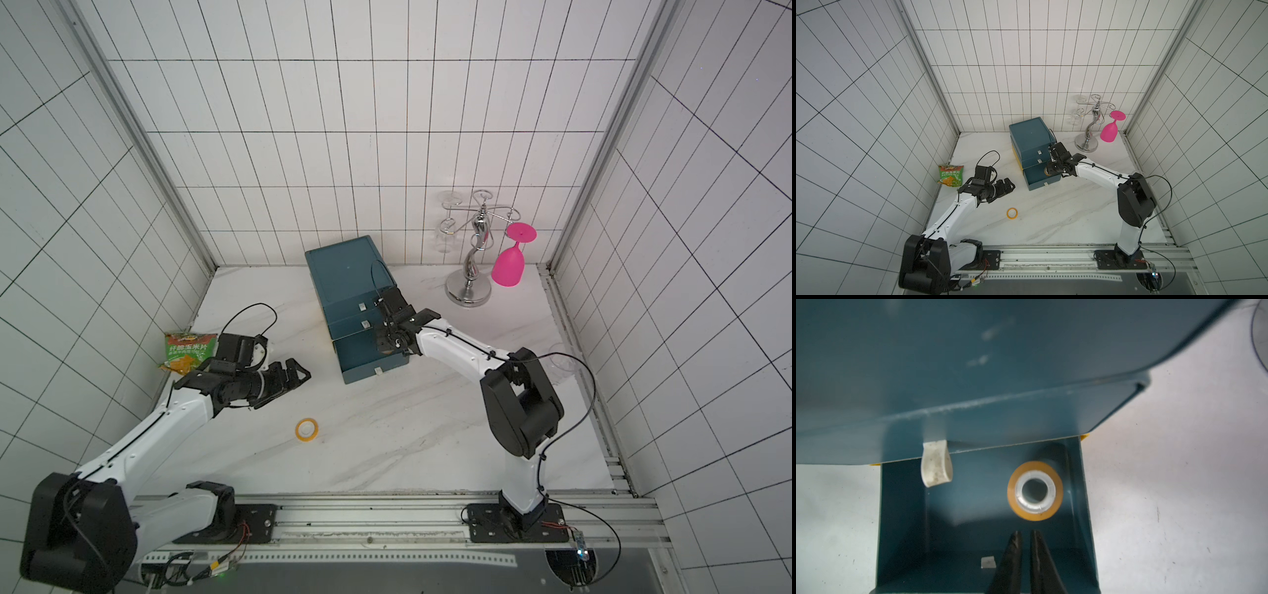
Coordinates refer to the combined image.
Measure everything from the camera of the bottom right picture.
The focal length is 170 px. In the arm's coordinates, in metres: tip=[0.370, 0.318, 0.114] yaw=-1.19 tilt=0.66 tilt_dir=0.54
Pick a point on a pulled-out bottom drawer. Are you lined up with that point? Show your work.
Pulled-out bottom drawer: at (903, 516)
Spot straight below the gripper: (1037, 510)
Error right in the image ≈ -0.138 m
Error up in the image ≈ -0.003 m
Image right, in the arm's axes = (cos(yaw), sin(yaw)) = (cos(-1.19), sin(-1.19)) = (0.372, -0.928)
Image up, in the arm's axes = (-sin(yaw), cos(yaw)) = (0.928, 0.372)
Move = error right · image right + error up · image up = -0.138 · (0.372, -0.928) + (-0.003) · (0.928, 0.372) = (-0.054, 0.127) m
Target = tip + move = (0.370, 0.318) + (-0.054, 0.127) = (0.316, 0.445) m
Distance to move = √((-0.054)² + 0.127²) = 0.138 m
Lined up (within 0.02 m)? 0.138 ≥ 0.02, so no
